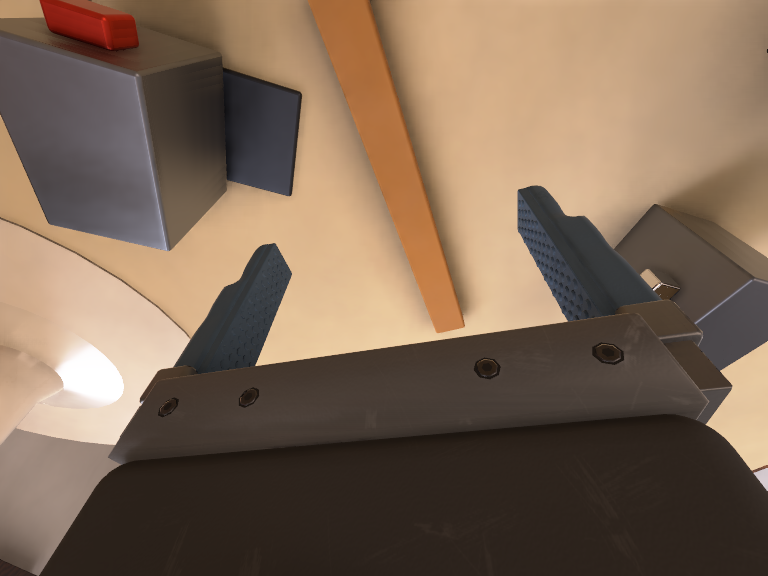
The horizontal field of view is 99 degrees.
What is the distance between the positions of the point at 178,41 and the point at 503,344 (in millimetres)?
225

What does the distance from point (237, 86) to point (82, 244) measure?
0.669 feet

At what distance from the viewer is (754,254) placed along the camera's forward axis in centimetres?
20.8

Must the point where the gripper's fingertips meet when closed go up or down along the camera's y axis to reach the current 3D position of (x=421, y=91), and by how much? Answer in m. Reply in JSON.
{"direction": "up", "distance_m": 0.094}

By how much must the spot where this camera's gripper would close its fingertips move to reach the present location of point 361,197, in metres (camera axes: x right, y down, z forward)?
(-0.021, -0.043, 0.089)

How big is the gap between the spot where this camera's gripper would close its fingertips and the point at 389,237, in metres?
0.112

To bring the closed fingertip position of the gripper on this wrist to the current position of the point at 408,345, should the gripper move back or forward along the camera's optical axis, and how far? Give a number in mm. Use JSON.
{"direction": "back", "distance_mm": 82}

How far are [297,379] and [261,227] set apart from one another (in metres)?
0.216

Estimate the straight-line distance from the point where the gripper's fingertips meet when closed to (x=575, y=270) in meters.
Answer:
0.081

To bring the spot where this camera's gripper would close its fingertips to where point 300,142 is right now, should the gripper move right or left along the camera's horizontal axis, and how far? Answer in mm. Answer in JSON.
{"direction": "left", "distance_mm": 60}

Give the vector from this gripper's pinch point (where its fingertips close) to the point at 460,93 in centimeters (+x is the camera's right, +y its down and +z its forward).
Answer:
(4.2, -9.3, 4.5)

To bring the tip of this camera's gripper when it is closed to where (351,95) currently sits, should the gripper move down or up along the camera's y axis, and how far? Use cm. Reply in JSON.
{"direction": "up", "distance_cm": 8.5}

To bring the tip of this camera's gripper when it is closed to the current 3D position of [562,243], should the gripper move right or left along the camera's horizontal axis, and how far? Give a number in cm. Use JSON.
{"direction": "right", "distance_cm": 5.2}

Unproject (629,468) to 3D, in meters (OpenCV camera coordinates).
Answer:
(0.033, 0.024, 0.044)

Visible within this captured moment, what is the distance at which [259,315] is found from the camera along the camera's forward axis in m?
0.133

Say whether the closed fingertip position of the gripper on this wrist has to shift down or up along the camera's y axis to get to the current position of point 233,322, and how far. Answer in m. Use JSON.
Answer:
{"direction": "down", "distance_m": 0.037}

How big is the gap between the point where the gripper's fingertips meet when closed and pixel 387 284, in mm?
145

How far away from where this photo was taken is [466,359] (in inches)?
2.52

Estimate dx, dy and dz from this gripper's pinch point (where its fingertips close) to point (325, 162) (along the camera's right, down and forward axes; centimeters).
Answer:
(-4.5, -6.3, 7.4)

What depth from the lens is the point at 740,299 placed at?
0.595 ft
